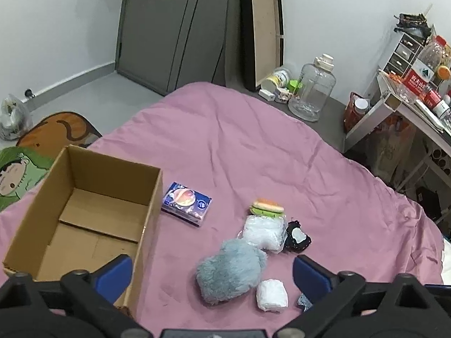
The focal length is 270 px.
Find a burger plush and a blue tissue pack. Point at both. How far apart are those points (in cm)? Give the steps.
Burger plush: at (267, 207), depth ~ 45.2 cm
Blue tissue pack: at (186, 207), depth ~ 42.2 cm
Difference across the image ~ 13.5 cm
Depth difference = 45.2 - 42.2 = 3.0 cm
Distance = sqrt(difference across the image**2 + depth difference**2) = sqrt(13.5**2 + 3.0**2) = 13.8 cm
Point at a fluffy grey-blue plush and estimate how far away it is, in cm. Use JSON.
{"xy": [229, 270], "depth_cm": 31.6}
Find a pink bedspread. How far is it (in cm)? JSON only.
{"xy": [252, 141], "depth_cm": 59.7}
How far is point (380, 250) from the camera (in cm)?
48.1
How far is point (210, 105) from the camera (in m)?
0.642
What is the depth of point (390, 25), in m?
0.717
